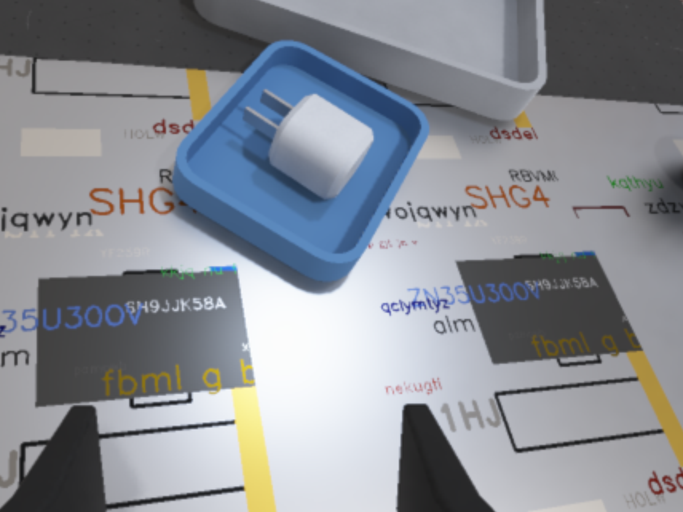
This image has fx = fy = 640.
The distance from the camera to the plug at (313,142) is 8.9 inches.
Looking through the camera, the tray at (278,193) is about 9.5 inches away.
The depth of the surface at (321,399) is 8.2 inches.
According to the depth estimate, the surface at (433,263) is 9.9 inches from the camera.
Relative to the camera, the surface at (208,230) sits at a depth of 8.9 inches.
